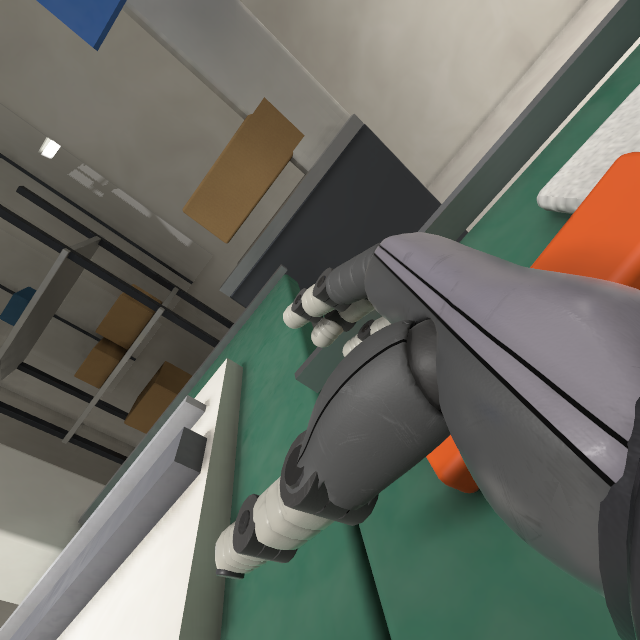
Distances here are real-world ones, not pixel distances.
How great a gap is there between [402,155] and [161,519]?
8.347 feet

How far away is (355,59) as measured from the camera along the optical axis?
2.211 meters

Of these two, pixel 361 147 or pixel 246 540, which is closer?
pixel 246 540

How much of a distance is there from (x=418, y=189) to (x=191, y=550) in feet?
3.757

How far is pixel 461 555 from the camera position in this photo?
172mm

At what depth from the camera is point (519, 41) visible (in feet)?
7.591

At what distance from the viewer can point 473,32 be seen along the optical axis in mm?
2255

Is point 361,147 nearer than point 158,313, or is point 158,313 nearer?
point 361,147

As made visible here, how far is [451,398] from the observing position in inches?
2.55

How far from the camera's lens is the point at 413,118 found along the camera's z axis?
7.836ft

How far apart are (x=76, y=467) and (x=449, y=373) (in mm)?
3205

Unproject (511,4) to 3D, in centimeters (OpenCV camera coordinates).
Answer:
(119.1, -196.3, 223.0)

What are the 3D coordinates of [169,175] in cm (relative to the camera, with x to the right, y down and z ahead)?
(-96.3, -92.4, 229.2)

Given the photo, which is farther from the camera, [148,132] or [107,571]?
[148,132]

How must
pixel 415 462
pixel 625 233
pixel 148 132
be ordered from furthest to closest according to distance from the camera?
pixel 148 132, pixel 625 233, pixel 415 462

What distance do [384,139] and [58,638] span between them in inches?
104.59

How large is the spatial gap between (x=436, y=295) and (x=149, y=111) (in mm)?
2631

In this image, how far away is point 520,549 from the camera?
15.4cm

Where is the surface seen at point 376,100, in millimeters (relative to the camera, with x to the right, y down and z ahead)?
(365, -1417, 2314)

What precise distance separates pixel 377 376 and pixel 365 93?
104.89 inches

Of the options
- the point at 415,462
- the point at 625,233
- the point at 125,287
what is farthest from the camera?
the point at 125,287

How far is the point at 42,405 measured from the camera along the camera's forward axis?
107.93 inches

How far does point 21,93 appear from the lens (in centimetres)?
202.4
